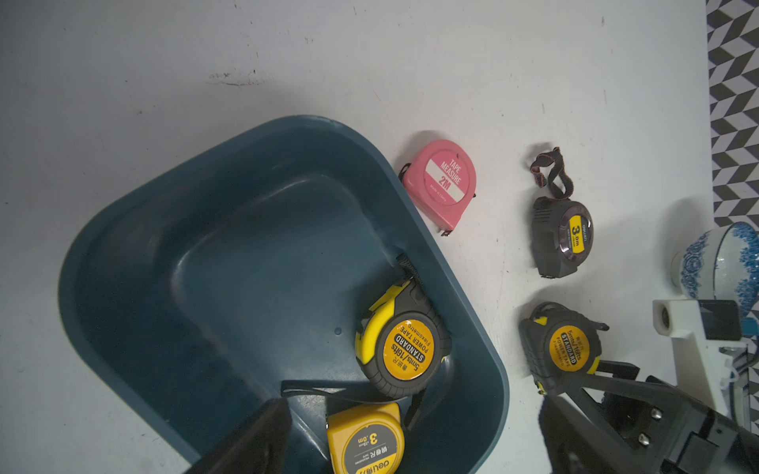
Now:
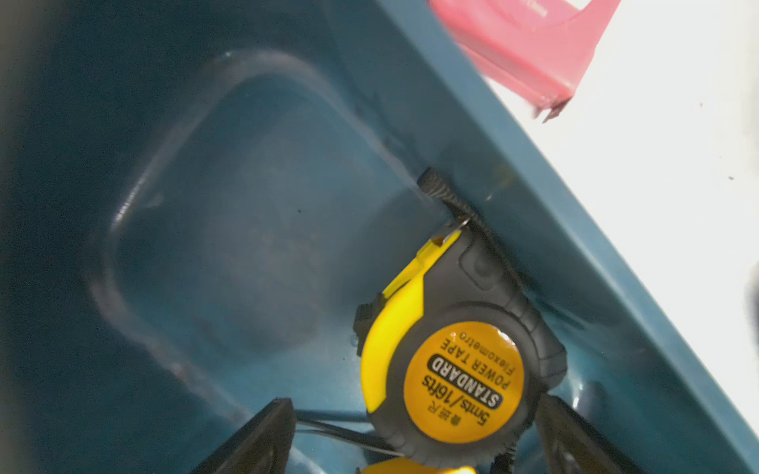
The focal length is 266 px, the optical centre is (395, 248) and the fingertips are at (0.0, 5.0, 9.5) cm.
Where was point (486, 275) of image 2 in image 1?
[420, 299]
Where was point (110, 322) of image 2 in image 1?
[178, 303]
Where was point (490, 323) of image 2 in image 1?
[420, 321]
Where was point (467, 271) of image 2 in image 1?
[412, 297]
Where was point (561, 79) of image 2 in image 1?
[449, 223]
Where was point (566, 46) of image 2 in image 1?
[451, 212]
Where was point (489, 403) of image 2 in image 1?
[419, 359]
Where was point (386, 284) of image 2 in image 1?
[370, 306]
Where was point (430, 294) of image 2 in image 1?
[397, 306]
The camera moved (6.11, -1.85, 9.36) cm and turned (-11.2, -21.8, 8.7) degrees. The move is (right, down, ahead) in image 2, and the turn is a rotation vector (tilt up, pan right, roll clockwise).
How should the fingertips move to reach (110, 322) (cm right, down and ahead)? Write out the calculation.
Match in image 1: (178, 303)
Lens distortion: small
With the camera's turn undone = (178, 303) rotated by (11.2, 21.8, -8.7) degrees = (319, 264)
Parallax in x = 319 − 110 = 209 px
Pixels from centre = 319 − 395 = -76 px
Depth = (focal length × move right − pixels from centre × move ahead) / parallax = (266 × 6.11 − (-76) × 9.36) / 209 = (1625.26 − (-711.36)) / 209 = 2336.62 / 209 = 11.2 cm
Right of the camera ≈ -12.1 cm
Down from the camera ≈ 2.9 cm
From the fingertips = (right, down, depth) − fingertips = (-12.1, 2.9, 11.2) − (0.0, 5.0, 9.5) = (-12.1, -2.1, 1.7) cm
Would the fingertips close on that exact spot? no
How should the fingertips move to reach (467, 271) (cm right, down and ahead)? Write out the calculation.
Match in image 1: (412, 297)
Lens distortion: small
With the camera's turn undone = (412, 297) rotated by (11.2, 21.8, -8.7) degrees = (524, 235)
Parallax in x = 524 − 467 = 57 px
Pixels from centre = 524 − 395 = 129 px
Depth = (focal length × move right − pixels from centre × move ahead) / parallax = (266 × 6.11 − 129 × 9.36) / 57 = (1625.26 − 1207.44) / 57 = 417.82 / 57 = 7.3 cm
Right of the camera = (x − centre x) × depth / focal length = (467 − 395) × 7.3 / 266 = 2.0 cm
Down from the camera = (y − centre y) × depth / focal length = (271 − 248) × 7.3 / 266 = 0.6 cm
From the fingertips = (right, down, depth) − fingertips = (2.0, 0.6, 7.3) − (0.0, 5.0, 9.5) = (2.0, -4.4, -2.2) cm
Would the fingertips close on that exact spot? no
